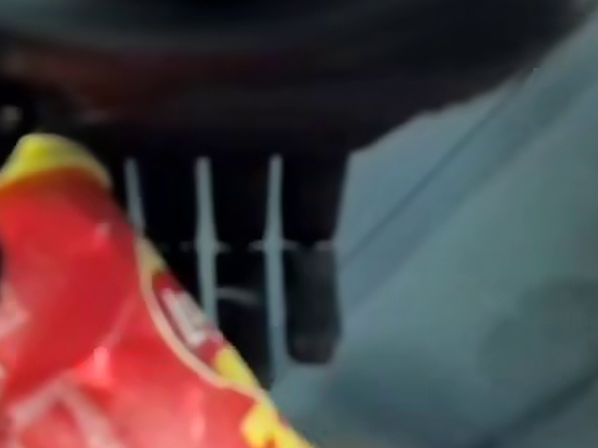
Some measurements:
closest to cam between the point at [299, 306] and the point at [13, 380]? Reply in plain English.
Comparing the point at [299, 306] with the point at [13, 380], the nearer to the camera is the point at [13, 380].

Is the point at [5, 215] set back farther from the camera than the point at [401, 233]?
Nope.

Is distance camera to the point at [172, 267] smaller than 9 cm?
Nope.

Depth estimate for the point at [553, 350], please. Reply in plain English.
The distance between the lens and the point at [553, 350] is 40.0 cm.

